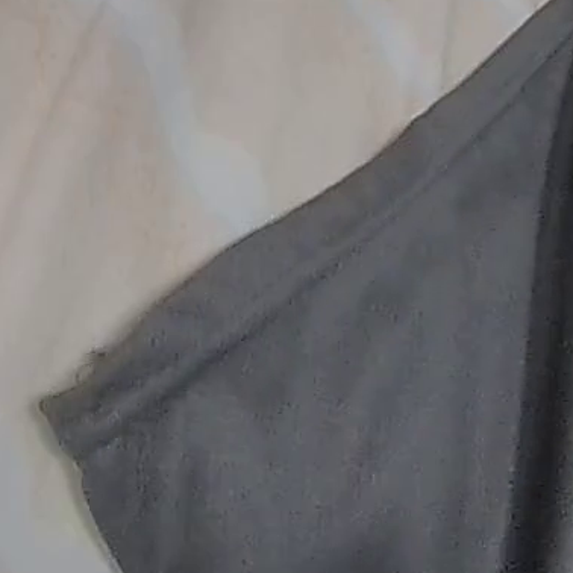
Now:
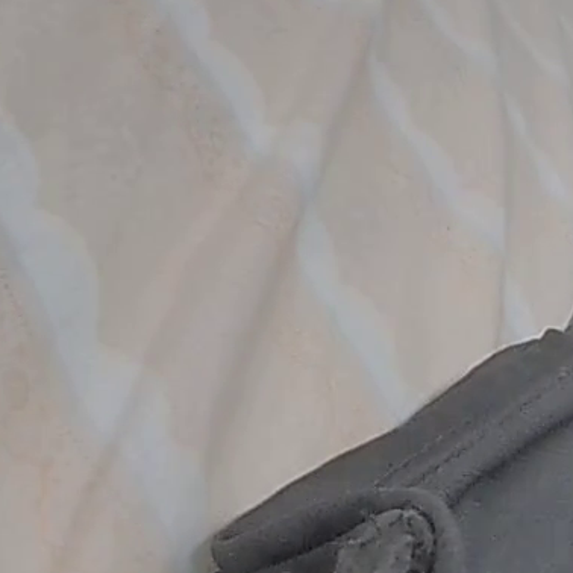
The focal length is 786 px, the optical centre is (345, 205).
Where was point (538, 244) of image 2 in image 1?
out of view
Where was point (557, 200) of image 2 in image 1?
out of view
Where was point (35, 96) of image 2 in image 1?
out of view
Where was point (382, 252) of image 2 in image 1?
out of view
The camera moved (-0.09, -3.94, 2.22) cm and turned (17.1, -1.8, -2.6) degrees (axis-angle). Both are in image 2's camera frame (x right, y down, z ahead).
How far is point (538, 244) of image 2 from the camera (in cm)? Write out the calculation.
In image 1: out of view, so can't triangulate
Estimated depth ≈ 27.6 cm
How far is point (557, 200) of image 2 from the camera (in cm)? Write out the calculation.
In image 1: out of view, so can't triangulate
Estimated depth ≈ 30.5 cm
